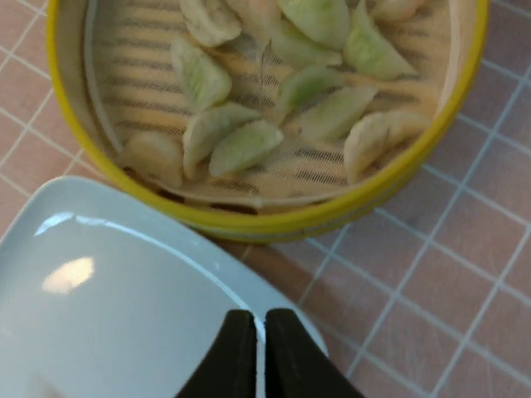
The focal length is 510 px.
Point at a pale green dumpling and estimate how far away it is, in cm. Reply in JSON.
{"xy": [370, 54], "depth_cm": 31.4}
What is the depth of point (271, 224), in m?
0.277
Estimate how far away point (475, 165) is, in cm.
33.5
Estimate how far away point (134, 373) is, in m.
0.339
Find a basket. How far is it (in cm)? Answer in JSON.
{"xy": [123, 81], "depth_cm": 35.0}
